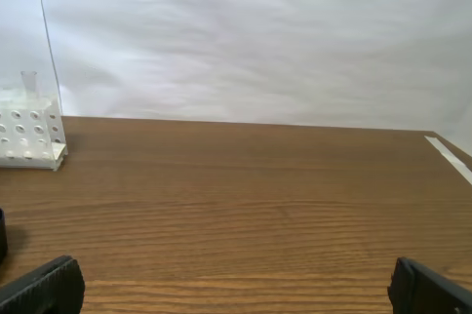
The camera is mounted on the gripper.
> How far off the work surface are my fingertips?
17.4 cm.
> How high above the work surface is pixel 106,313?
0.0 cm.
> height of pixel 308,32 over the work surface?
17.8 cm.
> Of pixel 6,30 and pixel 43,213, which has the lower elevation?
Pixel 43,213.
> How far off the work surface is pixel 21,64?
9.0 cm.
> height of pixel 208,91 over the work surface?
6.1 cm.
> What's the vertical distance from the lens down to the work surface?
25.3 cm.
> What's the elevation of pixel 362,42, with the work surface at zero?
17.0 cm.
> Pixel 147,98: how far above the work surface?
4.1 cm.
